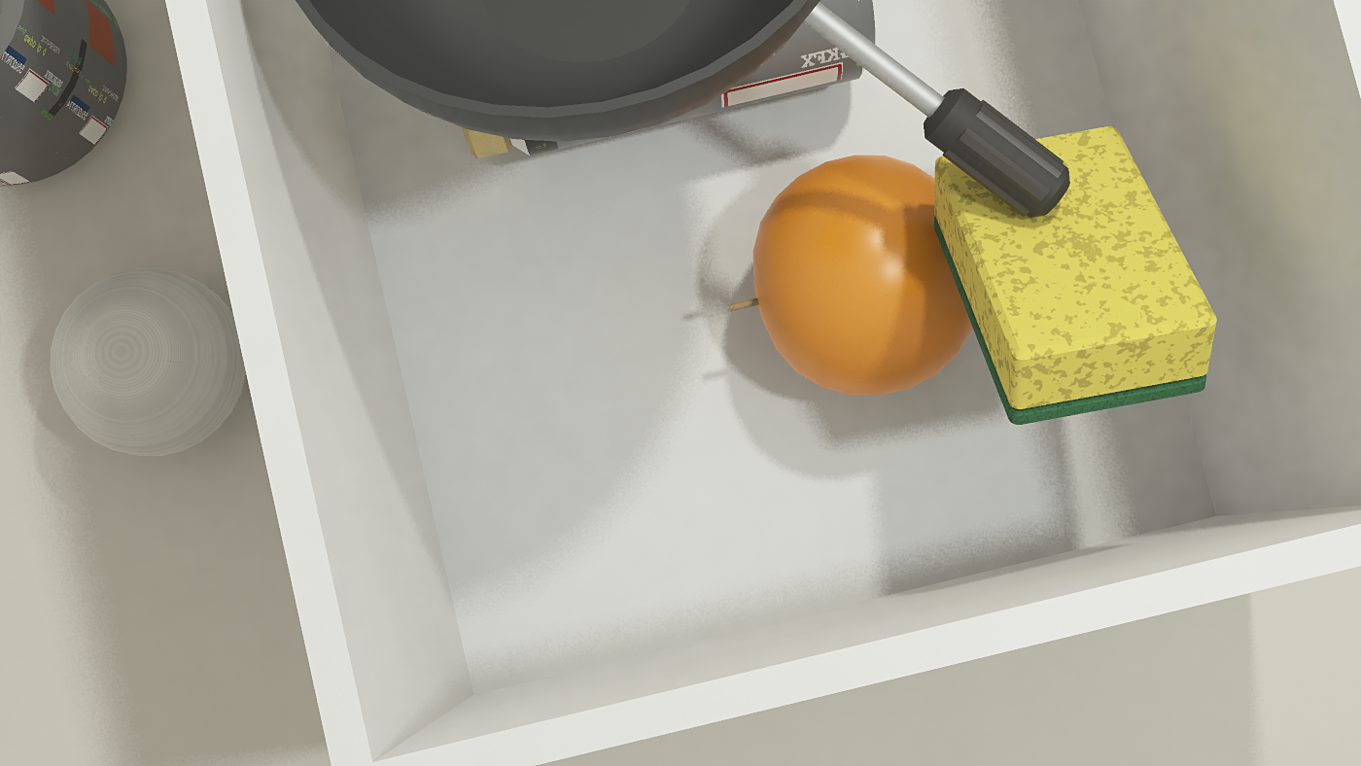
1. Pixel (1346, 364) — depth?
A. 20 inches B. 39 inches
A
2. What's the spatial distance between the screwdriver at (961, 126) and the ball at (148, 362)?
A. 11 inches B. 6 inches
A
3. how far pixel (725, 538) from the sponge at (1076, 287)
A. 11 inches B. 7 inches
B
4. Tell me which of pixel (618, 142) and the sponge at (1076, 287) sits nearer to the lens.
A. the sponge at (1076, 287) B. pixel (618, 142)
A
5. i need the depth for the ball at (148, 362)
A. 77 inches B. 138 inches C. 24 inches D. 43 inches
C
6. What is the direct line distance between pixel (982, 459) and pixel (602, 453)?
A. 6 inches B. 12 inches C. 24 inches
A
